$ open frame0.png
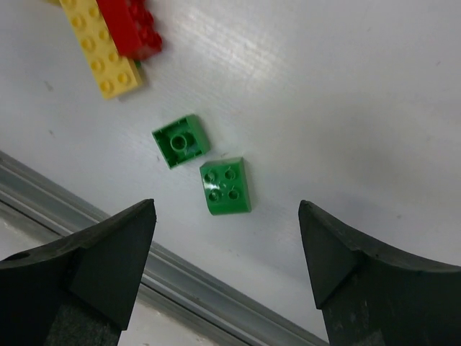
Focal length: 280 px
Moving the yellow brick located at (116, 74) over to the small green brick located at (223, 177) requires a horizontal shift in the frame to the right.
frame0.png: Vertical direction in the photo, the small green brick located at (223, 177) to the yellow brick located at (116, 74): up.
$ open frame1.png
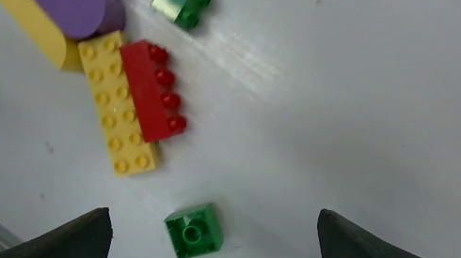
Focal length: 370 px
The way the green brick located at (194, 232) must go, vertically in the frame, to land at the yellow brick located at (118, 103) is up.
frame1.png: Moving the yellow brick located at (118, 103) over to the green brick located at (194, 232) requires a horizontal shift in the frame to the right.
